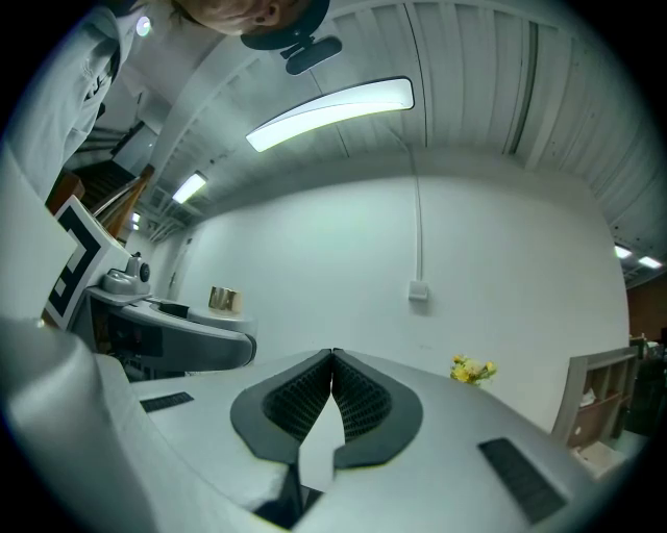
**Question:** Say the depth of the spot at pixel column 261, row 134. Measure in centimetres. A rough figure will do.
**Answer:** 84 centimetres.

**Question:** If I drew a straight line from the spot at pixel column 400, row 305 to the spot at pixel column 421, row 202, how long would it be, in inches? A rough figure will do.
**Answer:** 25 inches.

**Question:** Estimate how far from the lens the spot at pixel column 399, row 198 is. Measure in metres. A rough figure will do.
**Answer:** 0.93 metres.

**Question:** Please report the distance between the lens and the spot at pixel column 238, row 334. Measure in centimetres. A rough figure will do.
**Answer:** 10 centimetres.

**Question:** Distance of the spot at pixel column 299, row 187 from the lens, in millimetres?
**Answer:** 1360 millimetres.

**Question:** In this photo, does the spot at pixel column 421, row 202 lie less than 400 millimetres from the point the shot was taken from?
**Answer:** No.

